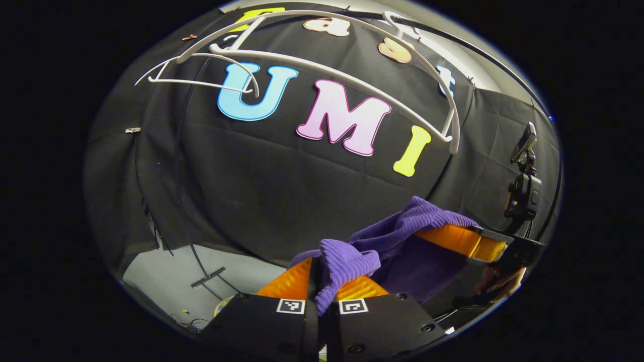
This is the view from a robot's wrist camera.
The distance from the camera to the surface at <204, 146> is 21.7 inches.
The surface at <254, 181> lies at a distance from the surface at <418, 108> of about 31.7 inches.
The surface at <262, 84> has a depth from the camera of 19.1 inches.
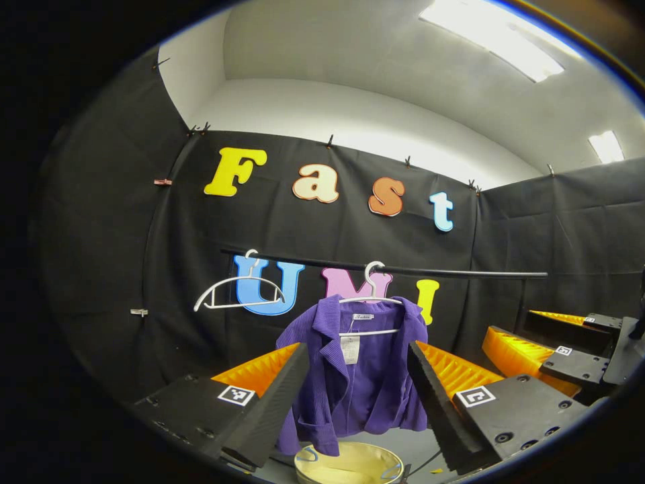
The distance from the camera to the surface at <249, 271> is 36.6 inches.
The surface at <302, 312> lies at a distance from the surface at <249, 271> of about 12.4 inches.
The surface at <217, 204> has a depth from the camera of 38.3 inches.
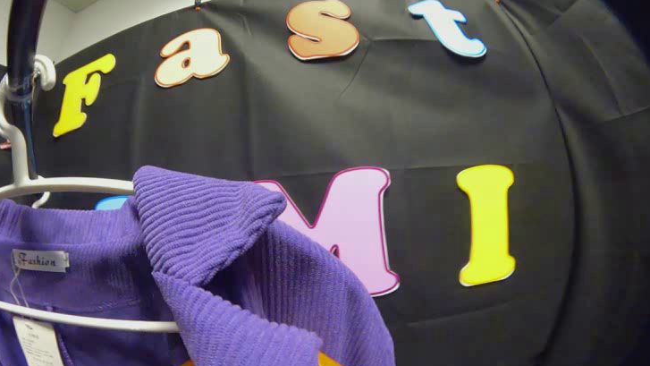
The distance from the camera to the surface at <45, 94> is 26.4 inches.
The surface at <139, 72> lies at a distance from the surface at <222, 32> of about 11.4 inches.
The surface at <424, 161> has a depth from the camera of 23.0 inches.
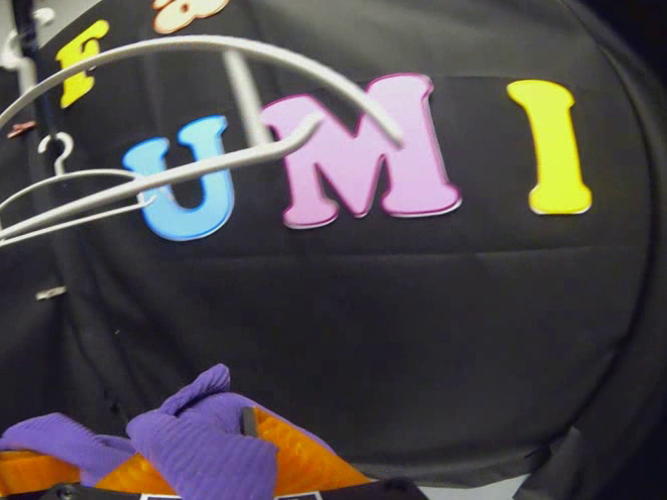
The distance from the camera to the surface at <2, 92> is 22.4 inches.
The surface at <2, 92> lies at a distance from the surface at <487, 281> of about 64.6 inches.
The surface at <39, 87> has a depth from the camera of 4.3 inches.
